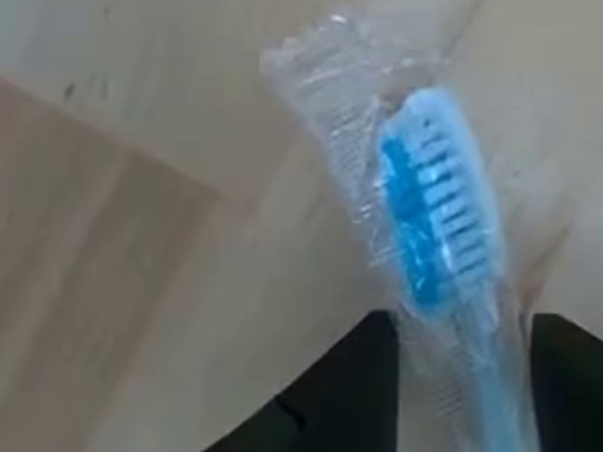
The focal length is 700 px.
the toothbrush located at (441, 295) z distance from camera = 104 mm
Euclidean distance the point at (426, 193) to the toothbrush located at (441, 295) = 16 mm
depth reading for the point at (521, 35) = 105 mm
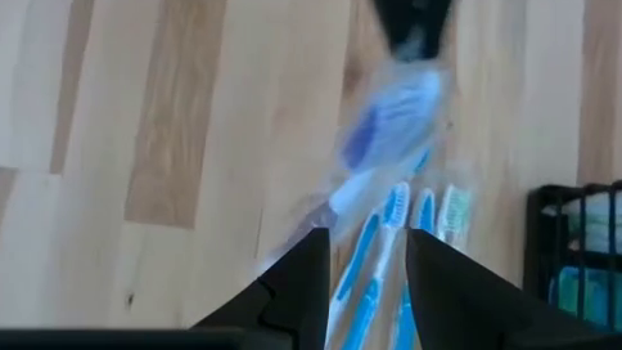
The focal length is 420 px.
the point at (379, 45) z distance from camera = 296 mm
Euclidean distance the point at (379, 45) to the point at (405, 25) = 230 mm
depth reading for the point at (405, 25) = 77 mm
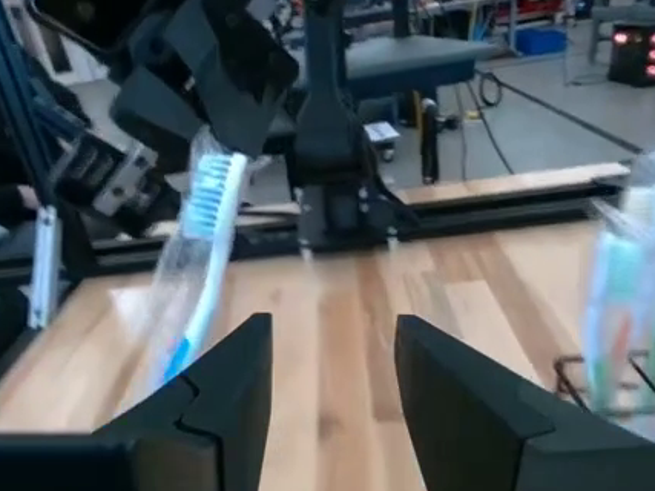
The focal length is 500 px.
the point at (490, 20) z distance from camera = 5275 mm
Euclidean distance the point at (490, 20) to the point at (2, 396) = 5767 mm
depth reading for the point at (411, 195) = 748 mm
